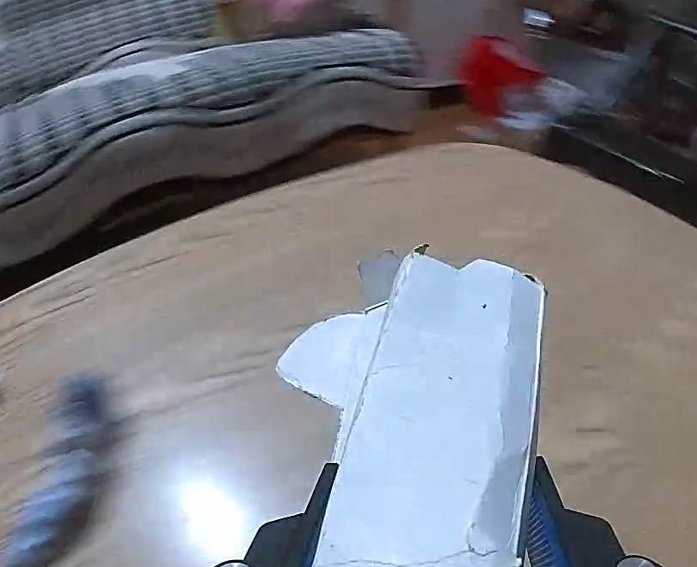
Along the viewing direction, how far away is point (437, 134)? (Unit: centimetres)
190 cm
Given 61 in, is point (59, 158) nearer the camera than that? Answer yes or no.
yes
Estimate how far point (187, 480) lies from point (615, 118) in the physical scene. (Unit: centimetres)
152 cm
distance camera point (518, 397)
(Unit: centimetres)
10 cm
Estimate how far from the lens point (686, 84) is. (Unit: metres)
1.16 m
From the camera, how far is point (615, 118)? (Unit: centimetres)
135 cm
